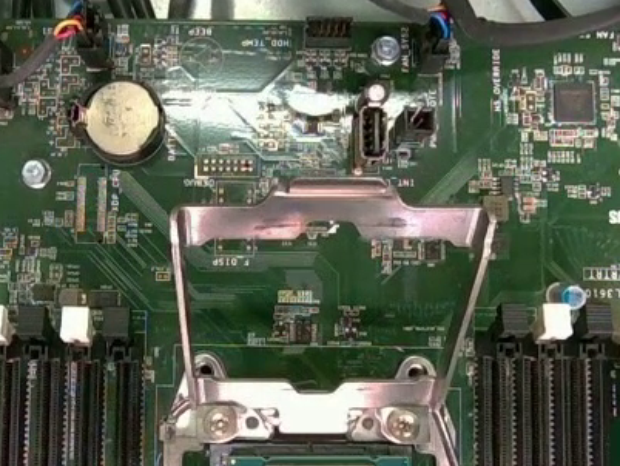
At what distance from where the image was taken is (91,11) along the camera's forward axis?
0.502 feet

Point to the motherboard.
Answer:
[233, 105]

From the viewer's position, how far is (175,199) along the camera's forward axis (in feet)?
0.535

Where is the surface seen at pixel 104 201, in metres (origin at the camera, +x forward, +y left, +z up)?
(0.161, 0.055, 0.008)

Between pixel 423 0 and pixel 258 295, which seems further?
pixel 423 0

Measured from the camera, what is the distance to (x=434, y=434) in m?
0.157

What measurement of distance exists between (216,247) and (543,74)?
0.334 ft

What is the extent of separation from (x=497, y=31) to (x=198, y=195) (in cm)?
8.8

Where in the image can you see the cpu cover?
[336,216]

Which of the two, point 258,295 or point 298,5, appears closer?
point 258,295

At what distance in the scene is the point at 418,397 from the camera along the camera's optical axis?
0.157m

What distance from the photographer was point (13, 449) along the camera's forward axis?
14.8cm

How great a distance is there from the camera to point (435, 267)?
0.166 meters

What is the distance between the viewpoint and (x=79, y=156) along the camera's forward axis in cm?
16.3

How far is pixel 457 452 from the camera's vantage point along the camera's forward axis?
15.9 cm

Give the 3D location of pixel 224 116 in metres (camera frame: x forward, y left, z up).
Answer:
(0.167, 0.024, 0.032)

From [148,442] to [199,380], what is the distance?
22 mm

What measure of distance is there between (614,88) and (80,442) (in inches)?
6.79
